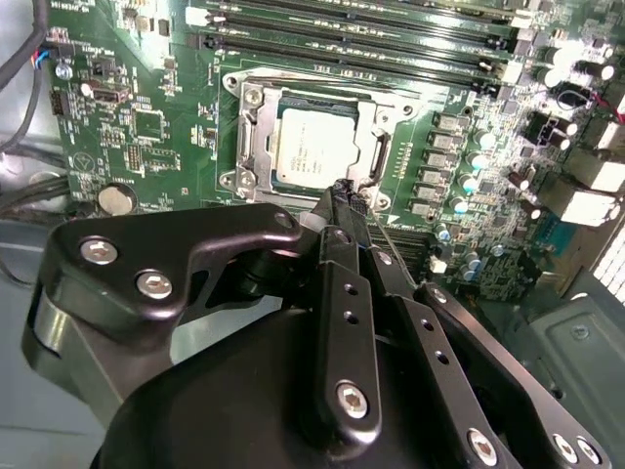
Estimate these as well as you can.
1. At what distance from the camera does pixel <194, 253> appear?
Estimated at 8.3 centimeters.
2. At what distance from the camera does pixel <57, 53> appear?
Estimated at 19.3 centimeters.
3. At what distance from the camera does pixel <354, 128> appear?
Estimated at 20.6 centimeters.
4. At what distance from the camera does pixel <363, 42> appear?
Estimated at 18.9 centimeters.
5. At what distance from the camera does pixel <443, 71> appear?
Estimated at 19.4 centimeters.
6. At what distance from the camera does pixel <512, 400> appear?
Estimated at 8.8 centimeters.
